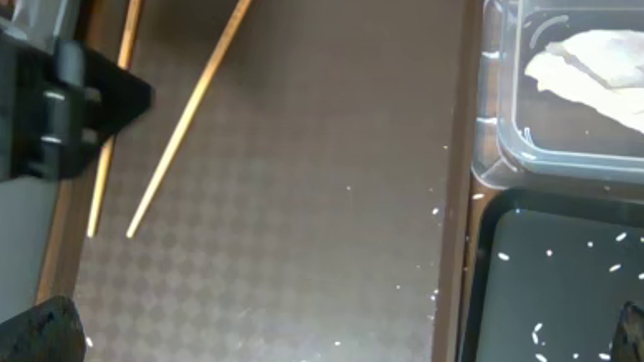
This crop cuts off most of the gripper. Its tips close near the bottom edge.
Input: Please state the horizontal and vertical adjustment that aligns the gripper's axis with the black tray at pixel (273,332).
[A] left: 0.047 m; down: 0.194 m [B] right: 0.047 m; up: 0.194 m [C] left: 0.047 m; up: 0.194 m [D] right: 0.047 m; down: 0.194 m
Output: A
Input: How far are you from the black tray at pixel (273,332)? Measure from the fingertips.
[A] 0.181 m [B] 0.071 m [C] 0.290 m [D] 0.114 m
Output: C
